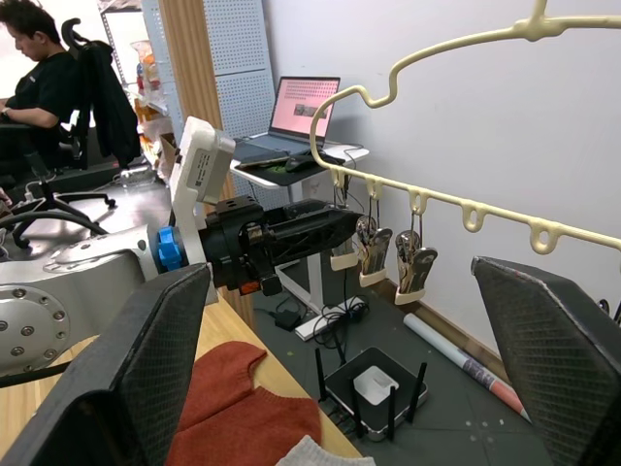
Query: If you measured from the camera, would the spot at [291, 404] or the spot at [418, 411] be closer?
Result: spot at [291, 404]
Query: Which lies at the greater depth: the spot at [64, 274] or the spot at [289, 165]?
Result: spot at [289, 165]
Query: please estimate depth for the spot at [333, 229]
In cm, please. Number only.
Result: 27
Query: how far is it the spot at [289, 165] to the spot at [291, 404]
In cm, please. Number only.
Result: 83
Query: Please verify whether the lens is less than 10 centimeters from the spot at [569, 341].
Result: yep
